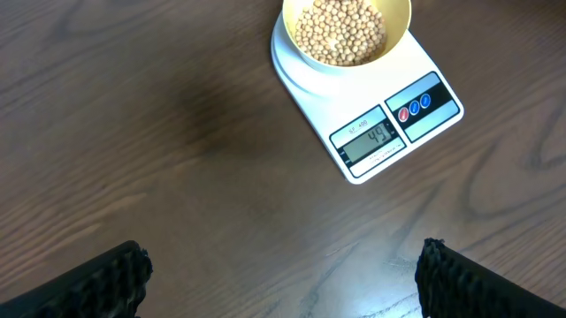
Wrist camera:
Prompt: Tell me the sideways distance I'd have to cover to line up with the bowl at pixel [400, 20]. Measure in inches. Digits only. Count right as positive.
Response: 4.4

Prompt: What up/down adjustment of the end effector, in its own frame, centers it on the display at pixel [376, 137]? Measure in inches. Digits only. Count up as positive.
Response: -1.7

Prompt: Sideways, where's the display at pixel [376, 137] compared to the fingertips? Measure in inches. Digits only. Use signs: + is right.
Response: 3.9

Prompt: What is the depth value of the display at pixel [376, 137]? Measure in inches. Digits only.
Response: 12.3

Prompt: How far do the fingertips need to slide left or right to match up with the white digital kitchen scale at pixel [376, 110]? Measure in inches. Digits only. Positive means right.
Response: 3.9

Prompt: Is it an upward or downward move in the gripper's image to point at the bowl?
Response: up

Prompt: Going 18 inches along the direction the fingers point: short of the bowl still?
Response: no

